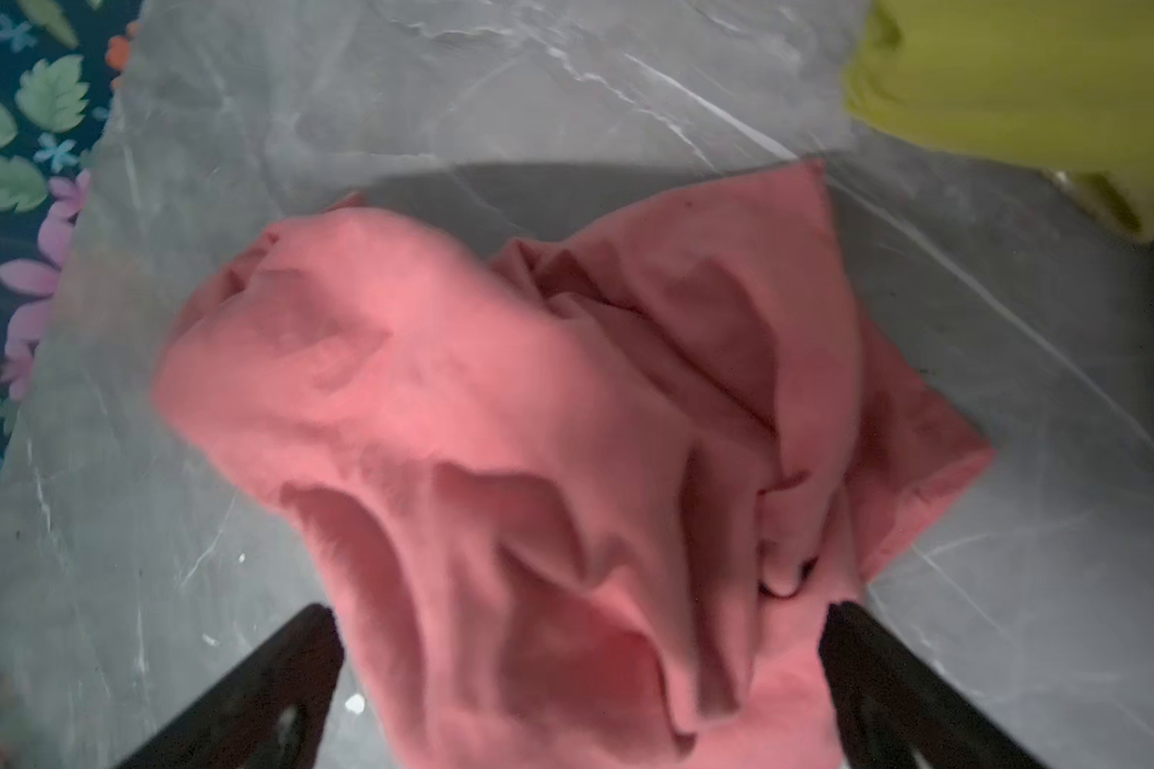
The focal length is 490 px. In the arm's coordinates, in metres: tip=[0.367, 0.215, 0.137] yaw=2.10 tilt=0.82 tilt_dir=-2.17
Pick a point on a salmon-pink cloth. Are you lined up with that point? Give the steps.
Salmon-pink cloth: pixel (748, 463)
Where the gripper would land if lowered vertically: (627, 593)
Gap right in the image ≈ 0.029 m
Gap up in the image ≈ 0.030 m
Image right, in the arm's axes = (cos(yaw), sin(yaw)) = (cos(2.10), sin(2.10)) = (-0.505, 0.863)
Image up, in the arm's axes = (-sin(yaw), cos(yaw)) = (-0.863, -0.505)
Move = gap right × image right + gap up × image up = 0.029 × (-0.505, 0.863) + 0.030 × (-0.863, -0.505) = (-0.041, 0.010) m
New position = tip + move = (0.367, 0.215) + (-0.041, 0.010) = (0.326, 0.225) m
Distance to move = √((-0.041)² + 0.010²) = 0.042 m
Lined up (within 0.02 m)? 0.042 ≥ 0.02, so no
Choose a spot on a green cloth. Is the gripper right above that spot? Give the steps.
Green cloth: pixel (1054, 47)
Where the gripper would land if lowered vertically: (627, 593)
Gap right in the image ≈ 0.111 m
Gap up in the image ≈ 0.123 m
Image right, in the arm's axes = (cos(yaw), sin(yaw)) = (cos(2.10), sin(2.10)) = (-0.505, 0.863)
Image up, in the arm's axes = (-sin(yaw), cos(yaw)) = (-0.863, -0.505)
Move = gap right × image right + gap up × image up = 0.111 × (-0.505, 0.863) + 0.123 × (-0.863, -0.505) = (-0.162, 0.034) m
New position = tip + move = (0.367, 0.215) + (-0.162, 0.034) = (0.205, 0.249) m
Distance to move = √((-0.162)² + 0.034²) = 0.166 m
Lined up (within 0.02 m)? 0.166 ≥ 0.02, so no
